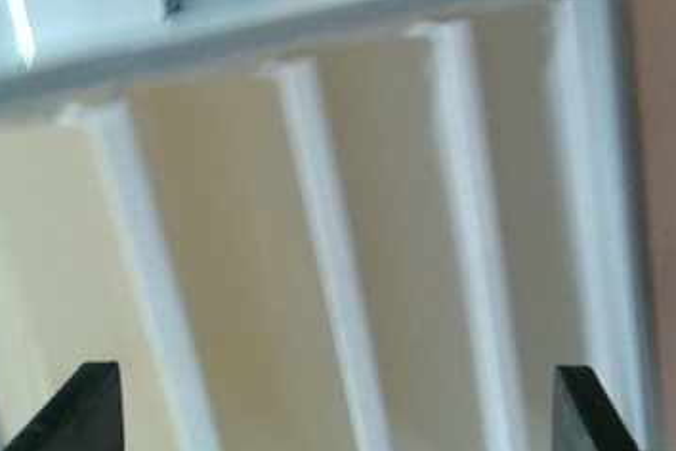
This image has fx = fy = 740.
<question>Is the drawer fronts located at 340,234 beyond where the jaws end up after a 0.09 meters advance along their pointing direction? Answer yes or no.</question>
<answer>yes</answer>
